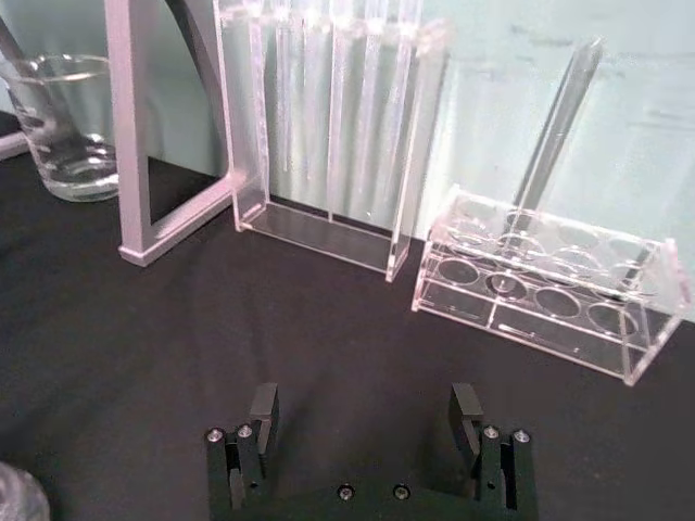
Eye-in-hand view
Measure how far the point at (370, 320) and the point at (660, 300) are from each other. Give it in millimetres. ~203 millimetres
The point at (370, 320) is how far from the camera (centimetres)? ~30.9 centimetres
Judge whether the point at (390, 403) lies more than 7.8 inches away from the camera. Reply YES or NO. YES
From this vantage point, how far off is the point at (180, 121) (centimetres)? ~45.7 centimetres
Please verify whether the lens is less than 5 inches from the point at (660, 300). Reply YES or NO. NO
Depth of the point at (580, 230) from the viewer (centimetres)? ~32.4 centimetres
